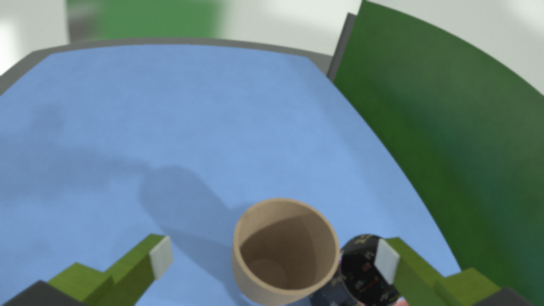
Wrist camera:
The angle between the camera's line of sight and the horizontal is 40 deg.
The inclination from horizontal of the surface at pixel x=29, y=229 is 0 deg.
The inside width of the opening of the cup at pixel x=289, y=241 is 75 mm.
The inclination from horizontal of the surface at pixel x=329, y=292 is 88 deg.
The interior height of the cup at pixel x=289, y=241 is 100 mm.
